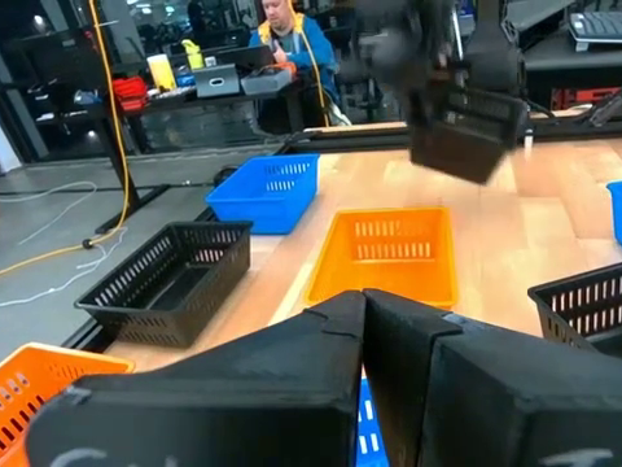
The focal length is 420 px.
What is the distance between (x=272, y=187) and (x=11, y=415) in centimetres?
42.2

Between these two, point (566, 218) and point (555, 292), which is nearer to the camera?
point (555, 292)

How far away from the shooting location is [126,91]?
201.9 centimetres

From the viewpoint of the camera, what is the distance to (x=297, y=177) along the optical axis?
63.7cm

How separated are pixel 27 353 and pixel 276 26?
6.717ft

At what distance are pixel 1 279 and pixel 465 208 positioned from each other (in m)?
2.362

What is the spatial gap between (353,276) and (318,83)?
1984 mm

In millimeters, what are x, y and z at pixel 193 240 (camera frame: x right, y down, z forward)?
(-136, 8, 494)

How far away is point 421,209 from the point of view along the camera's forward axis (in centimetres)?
42.0

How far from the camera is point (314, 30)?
2.201 m

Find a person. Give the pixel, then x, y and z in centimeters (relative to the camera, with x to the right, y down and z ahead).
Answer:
[283,27], at (-13.5, -100.8, 206.4)

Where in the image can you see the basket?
(469, 130)

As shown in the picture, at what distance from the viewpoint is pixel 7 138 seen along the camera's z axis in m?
3.437

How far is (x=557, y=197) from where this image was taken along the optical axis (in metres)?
0.523

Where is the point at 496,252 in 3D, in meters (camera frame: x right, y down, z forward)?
(0.199, 0.020, 0.441)

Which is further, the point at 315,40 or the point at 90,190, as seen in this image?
the point at 90,190

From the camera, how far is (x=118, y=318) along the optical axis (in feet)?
1.265

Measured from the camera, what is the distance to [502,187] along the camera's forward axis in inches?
22.70

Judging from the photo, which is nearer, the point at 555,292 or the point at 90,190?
the point at 555,292
